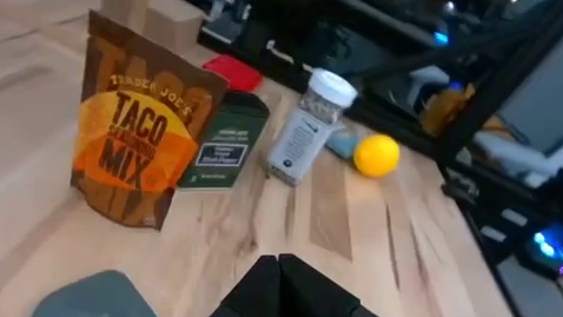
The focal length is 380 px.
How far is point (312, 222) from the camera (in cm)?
37.0
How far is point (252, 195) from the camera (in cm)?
36.5
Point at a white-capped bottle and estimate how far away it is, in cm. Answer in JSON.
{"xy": [311, 125], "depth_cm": 36.1}
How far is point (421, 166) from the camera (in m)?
0.61
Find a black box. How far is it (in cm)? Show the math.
Pixel: (223, 144)
Edge pixels: (203, 189), (253, 94)
Span in the image = sqrt((253 - 203)**2 + (189 - 94)**2) = 107 px
Physical span ~ 9.1 cm
Distance from the camera = focal length * physical span / span in the image = 380 * 9.1 / 107 = 32.3 cm
